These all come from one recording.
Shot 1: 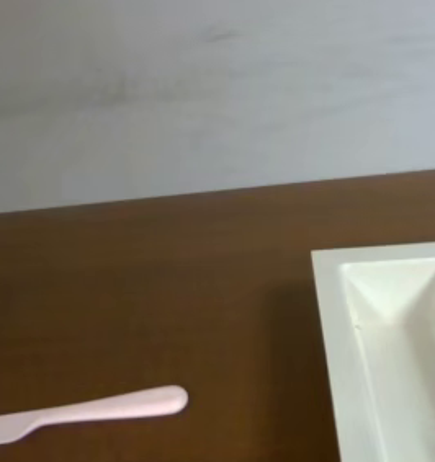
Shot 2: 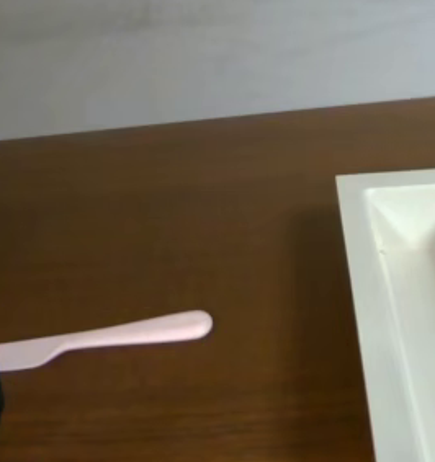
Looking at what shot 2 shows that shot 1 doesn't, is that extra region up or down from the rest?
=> down
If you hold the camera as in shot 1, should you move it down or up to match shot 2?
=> down
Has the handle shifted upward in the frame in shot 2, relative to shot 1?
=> yes
